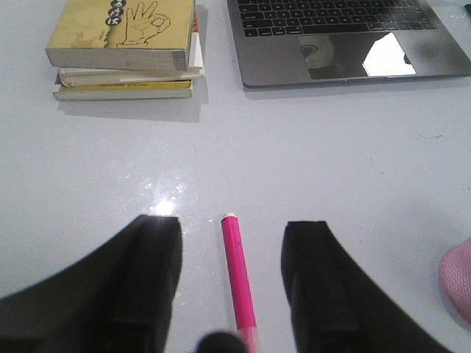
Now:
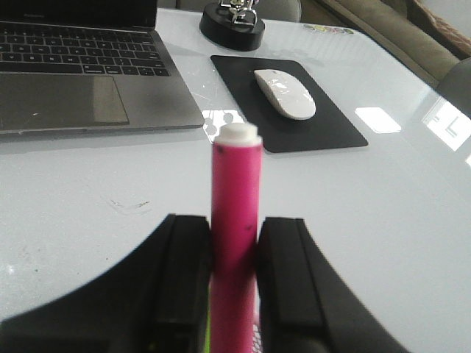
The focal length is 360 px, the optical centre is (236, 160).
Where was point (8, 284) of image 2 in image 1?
[368, 178]
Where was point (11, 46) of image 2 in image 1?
[315, 12]
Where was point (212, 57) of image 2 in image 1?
[466, 7]
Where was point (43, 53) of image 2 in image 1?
[337, 15]
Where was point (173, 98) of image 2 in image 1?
[444, 49]
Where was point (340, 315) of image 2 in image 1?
on the gripper
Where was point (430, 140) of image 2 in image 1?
out of view
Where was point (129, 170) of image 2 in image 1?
[421, 110]
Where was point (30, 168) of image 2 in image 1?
[355, 105]
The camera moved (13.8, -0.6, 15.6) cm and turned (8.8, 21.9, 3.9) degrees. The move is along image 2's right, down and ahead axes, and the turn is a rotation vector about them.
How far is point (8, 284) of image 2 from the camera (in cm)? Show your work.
In image 1: (368, 178)
Lens distortion: small
With the camera's turn undone = (368, 178) rotated by (-8.8, -21.9, -3.9) degrees = (228, 228)
Shift in x = 228 - 8 = 220 px
Pixels from centre = 228 - 236 = -8 px
Depth = (focal length × move right - pixels from centre × move ahead) / shift = (360 × 13.8 - (-8) × 15.6) / 220 = (4968 - (-124.8)) / 220 = 5092.8 / 220 = 23.1 cm
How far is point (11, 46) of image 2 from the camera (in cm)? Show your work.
In image 1: (315, 12)
Lens distortion: small
With the camera's turn undone = (315, 12) rotated by (-8.8, -21.9, -3.9) degrees = (167, 74)
Shift in x = 167 - 11 = 156 px
Pixels from centre = 167 - 236 = -69 px
Depth = (focal length × move right - pixels from centre × move ahead) / shift = (360 × 13.8 - (-69) × 15.6) / 156 = (4968 - (-1076.4)) / 156 = 6044.4 / 156 = 38.7 cm
